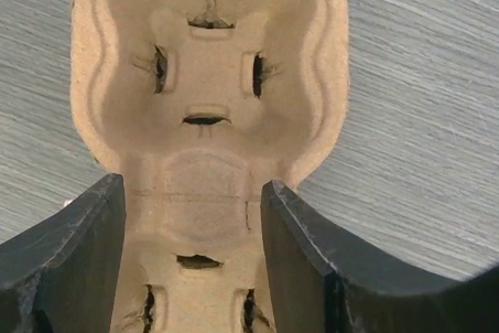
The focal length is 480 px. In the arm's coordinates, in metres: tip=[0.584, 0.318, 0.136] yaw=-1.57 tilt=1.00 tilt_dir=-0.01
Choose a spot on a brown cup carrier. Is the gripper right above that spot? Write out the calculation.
Brown cup carrier: at (212, 27)
Spot straight below the gripper: (191, 189)
Error right in the picture ≈ 0.010 m
Error up in the picture ≈ 0.076 m
Picture right, in the arm's axes = (cos(yaw), sin(yaw)) = (cos(-1.57), sin(-1.57)) = (0.001, -1.000)
Picture up, in the arm's axes = (-sin(yaw), cos(yaw)) = (1.000, 0.001)
Move = error right × picture right + error up × picture up = 0.010 × (0.001, -1.000) + 0.076 × (1.000, 0.001) = (0.076, -0.010) m
New position = tip + move = (0.584, 0.318) + (0.076, -0.010) = (0.660, 0.308) m
Length of the move = √(0.076² + (-0.010)²) = 0.077 m
Lined up (within 0.02 m)? 0.077 ≥ 0.02, so no
